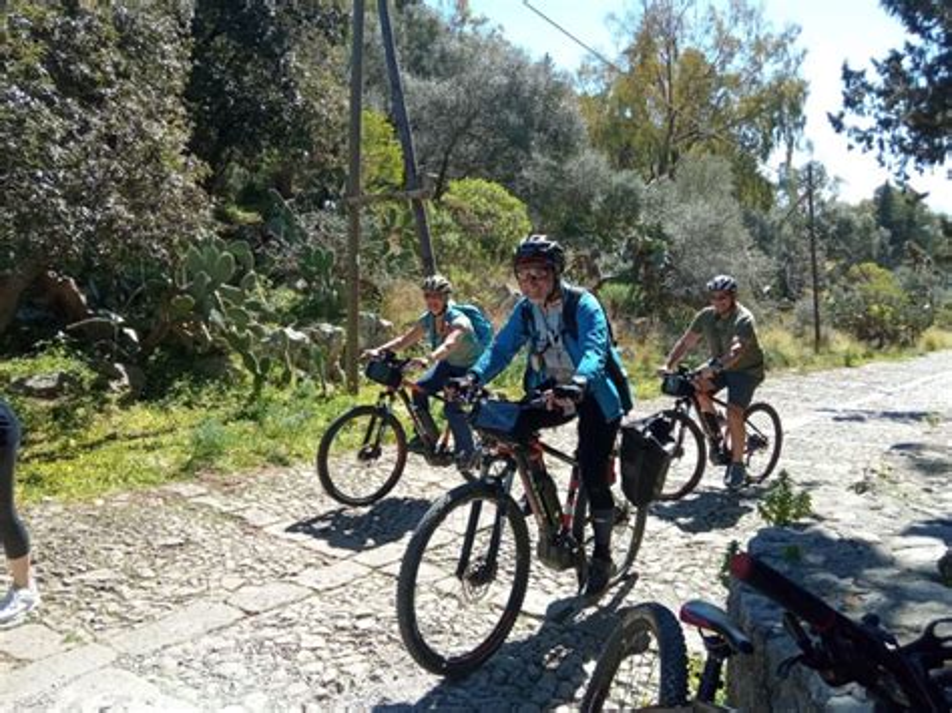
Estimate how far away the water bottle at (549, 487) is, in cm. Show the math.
Endpoints: (535, 459), (560, 524)
Physical span ≈ 33.0 cm
Span in pixels = √((560 − 535)² + (524 − 459)²) = 70 px
Focal length ≈ 880 px
Distance from the camera = focal length × physical span ÷ span in pixels = 880 × 33.0 ÷ 70 = 414.9 cm
